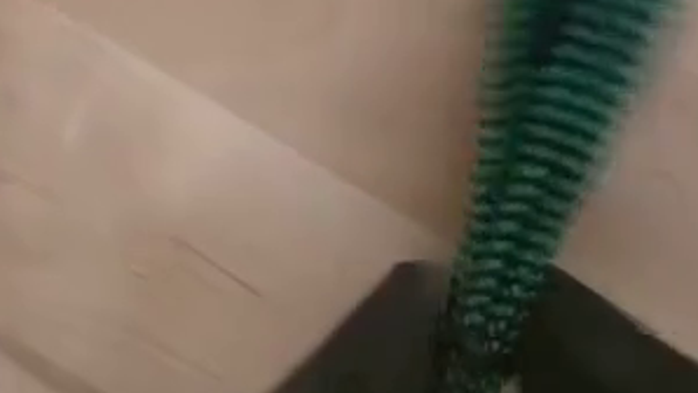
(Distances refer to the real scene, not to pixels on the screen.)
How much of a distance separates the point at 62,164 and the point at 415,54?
0.049 meters

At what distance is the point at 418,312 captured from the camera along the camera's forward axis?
0.086 m

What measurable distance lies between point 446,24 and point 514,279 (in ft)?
0.110

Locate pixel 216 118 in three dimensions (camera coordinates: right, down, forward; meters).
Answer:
(-0.017, -0.010, 0.100)

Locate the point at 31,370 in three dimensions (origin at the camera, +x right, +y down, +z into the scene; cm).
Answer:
(-4.2, 2.3, 10.7)

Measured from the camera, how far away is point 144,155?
0.333 ft

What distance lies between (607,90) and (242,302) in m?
0.054

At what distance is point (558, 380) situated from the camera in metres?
0.081

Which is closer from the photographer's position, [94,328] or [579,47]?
[579,47]

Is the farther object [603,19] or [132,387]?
[132,387]

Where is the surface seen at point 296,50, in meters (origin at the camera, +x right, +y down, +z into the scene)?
(-0.007, -0.019, 0.098)

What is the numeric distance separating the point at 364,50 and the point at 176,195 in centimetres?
3.1

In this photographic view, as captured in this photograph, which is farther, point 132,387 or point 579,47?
point 132,387

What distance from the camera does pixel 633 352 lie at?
0.075m

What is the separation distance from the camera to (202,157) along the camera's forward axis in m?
0.101

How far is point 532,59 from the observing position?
0.281 ft

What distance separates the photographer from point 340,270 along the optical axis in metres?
0.101

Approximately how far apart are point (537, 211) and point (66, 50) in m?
0.063

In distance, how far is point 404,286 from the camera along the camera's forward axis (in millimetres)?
93

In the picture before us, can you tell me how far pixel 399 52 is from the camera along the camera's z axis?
0.319ft
